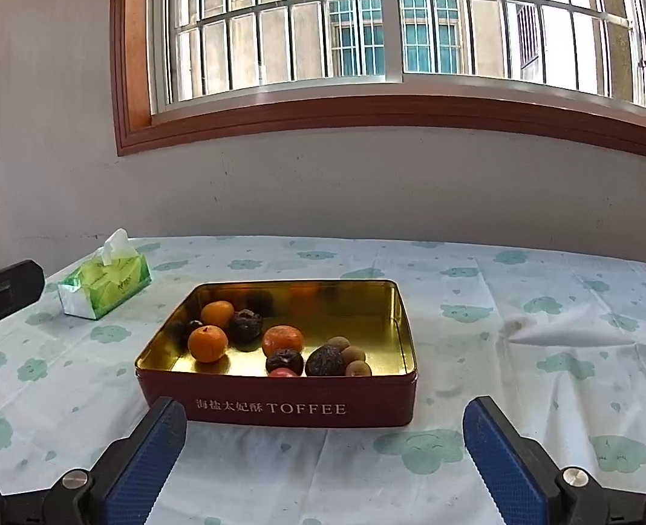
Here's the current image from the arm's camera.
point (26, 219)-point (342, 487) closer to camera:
Point (342, 487).
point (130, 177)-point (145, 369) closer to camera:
Point (145, 369).
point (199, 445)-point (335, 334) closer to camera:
Point (199, 445).
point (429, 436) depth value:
25.7 centimetres.
